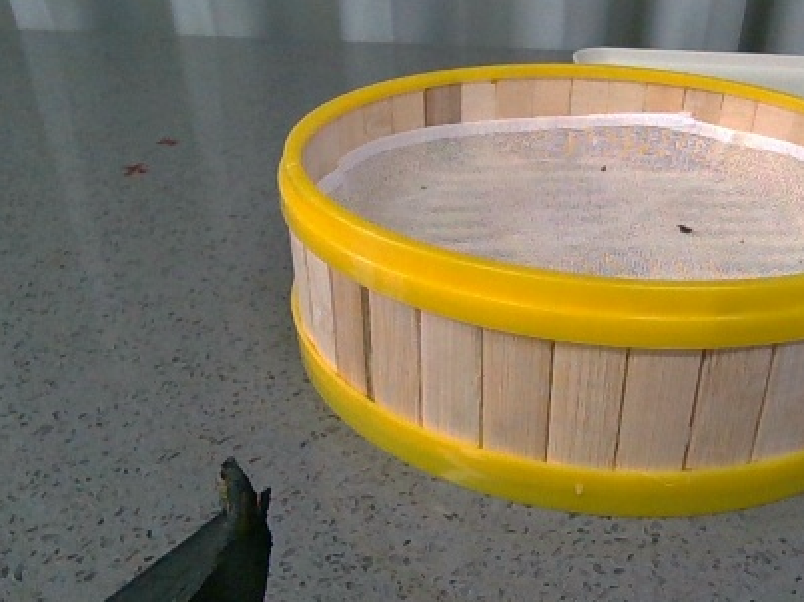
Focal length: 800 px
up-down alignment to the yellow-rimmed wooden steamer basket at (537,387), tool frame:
3 cm down
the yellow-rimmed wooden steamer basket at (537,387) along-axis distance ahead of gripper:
9 cm
